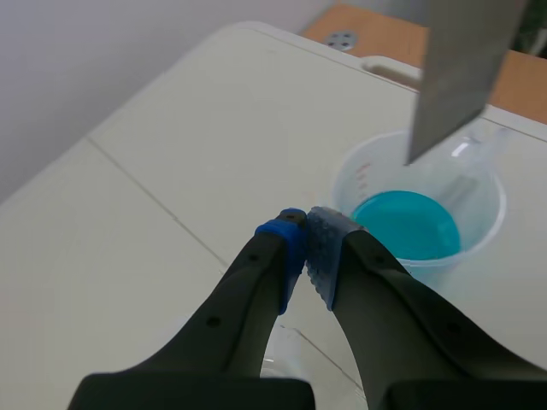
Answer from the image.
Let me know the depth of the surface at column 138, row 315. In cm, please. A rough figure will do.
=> 28 cm
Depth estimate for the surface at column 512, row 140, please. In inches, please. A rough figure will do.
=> 11 in
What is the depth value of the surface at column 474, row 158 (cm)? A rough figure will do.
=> 22 cm
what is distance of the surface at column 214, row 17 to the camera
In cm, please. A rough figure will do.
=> 64 cm
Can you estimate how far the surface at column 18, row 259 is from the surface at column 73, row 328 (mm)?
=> 114 mm
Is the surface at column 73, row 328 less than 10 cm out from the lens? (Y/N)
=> N
